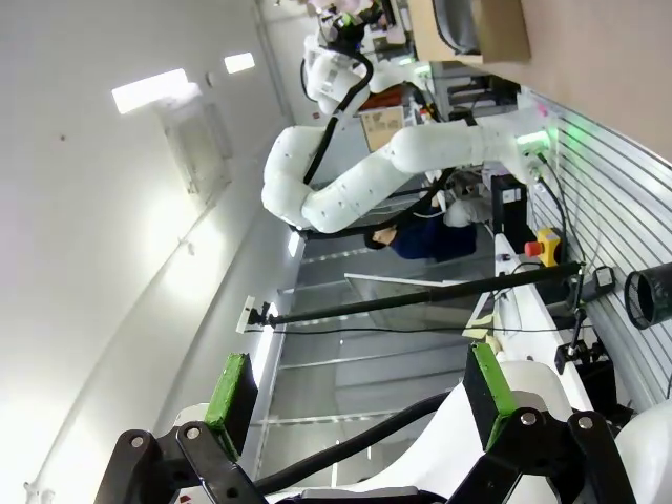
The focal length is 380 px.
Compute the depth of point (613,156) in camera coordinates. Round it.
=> Maybe 53 centimetres.
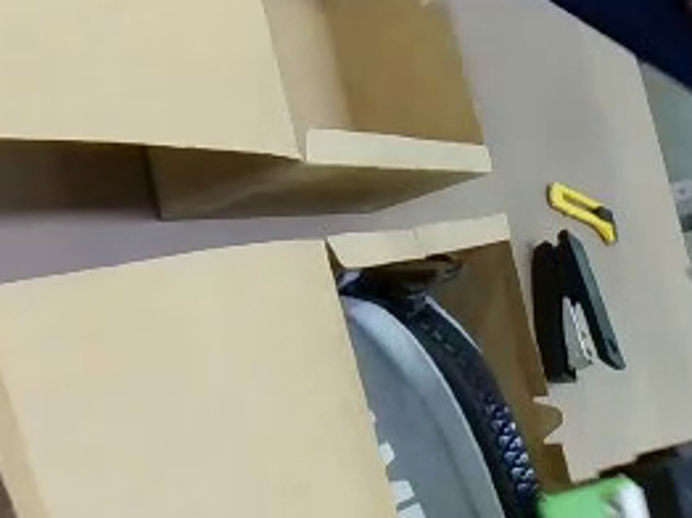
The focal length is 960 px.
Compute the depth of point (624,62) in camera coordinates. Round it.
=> Maybe 113 centimetres.
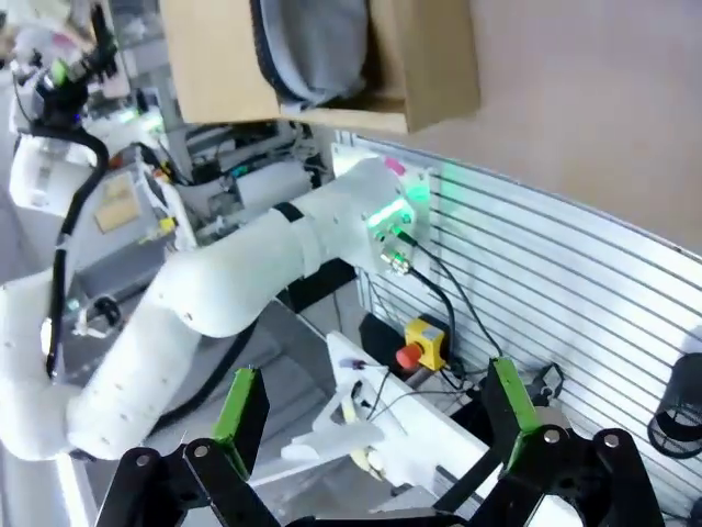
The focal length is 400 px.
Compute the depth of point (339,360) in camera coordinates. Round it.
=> Maybe 93 centimetres.
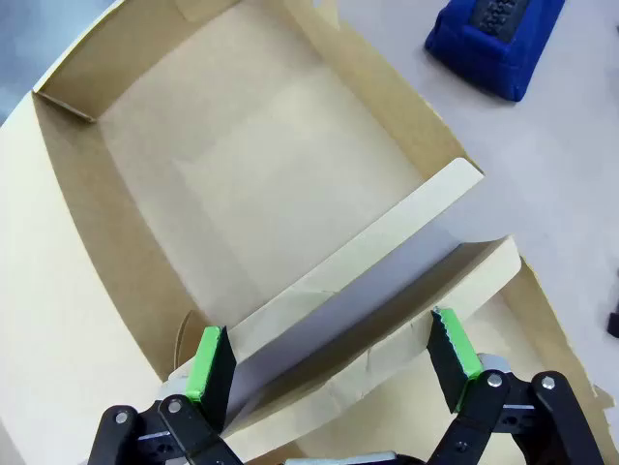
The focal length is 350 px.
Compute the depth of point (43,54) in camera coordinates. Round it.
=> Maybe 29 centimetres.
